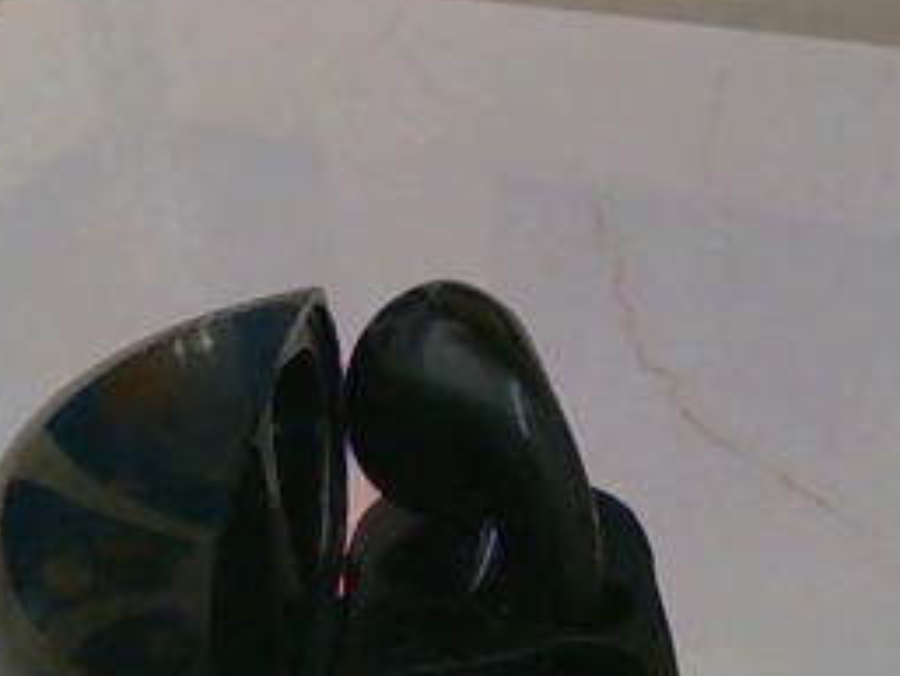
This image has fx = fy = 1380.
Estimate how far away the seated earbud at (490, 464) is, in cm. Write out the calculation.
Physical size ≈ 1.2 cm
Opposite edges: (400, 504), (570, 429)
Size in pixels = √((570 - 400)² + (504 - 429)²) = 186 px
Depth = focal length · physical size / size in pixels = 1380 · 1.2 / 186 = 8.9 cm
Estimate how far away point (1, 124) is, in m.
0.563
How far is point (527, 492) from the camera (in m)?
0.084
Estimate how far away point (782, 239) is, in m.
0.454
